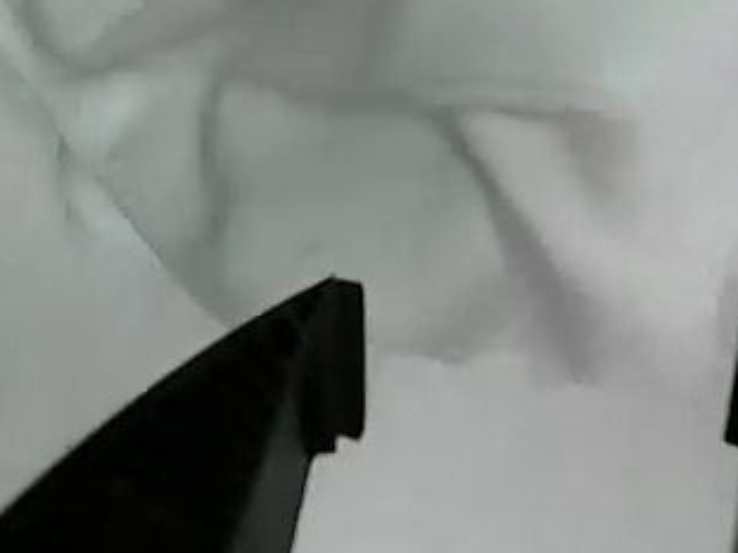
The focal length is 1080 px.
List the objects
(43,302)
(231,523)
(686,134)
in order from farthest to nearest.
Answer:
(43,302) > (686,134) > (231,523)

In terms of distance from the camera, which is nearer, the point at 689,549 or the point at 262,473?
the point at 262,473

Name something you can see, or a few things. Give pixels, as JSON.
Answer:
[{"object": "crumpled white fabric shirt", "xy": [435, 70]}]

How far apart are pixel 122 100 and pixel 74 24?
1.8 centimetres

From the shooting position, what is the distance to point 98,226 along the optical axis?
22.1cm

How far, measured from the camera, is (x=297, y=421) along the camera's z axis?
0.116 m

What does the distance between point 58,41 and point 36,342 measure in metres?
0.068

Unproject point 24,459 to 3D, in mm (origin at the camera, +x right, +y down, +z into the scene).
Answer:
(-76, 40, 246)

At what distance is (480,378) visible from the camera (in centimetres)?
20.0

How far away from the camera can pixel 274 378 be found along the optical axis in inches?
4.52

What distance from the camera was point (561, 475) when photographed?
0.201 metres

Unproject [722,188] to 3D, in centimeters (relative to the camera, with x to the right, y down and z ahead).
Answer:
(5.8, -1.4, 17.5)

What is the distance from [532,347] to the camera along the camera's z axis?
0.195 meters

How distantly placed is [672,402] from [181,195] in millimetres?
96

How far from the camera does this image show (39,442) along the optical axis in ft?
0.799

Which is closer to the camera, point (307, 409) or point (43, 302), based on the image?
point (307, 409)

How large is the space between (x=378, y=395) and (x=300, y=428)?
0.296ft

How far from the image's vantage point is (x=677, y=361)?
18.8 centimetres
